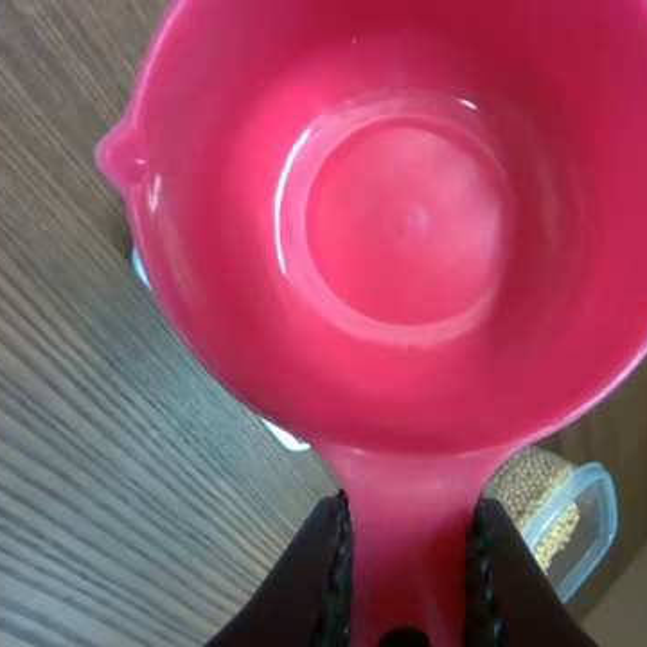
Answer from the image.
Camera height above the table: 10 inches
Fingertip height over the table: 8 inches
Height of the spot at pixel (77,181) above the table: 0 inches
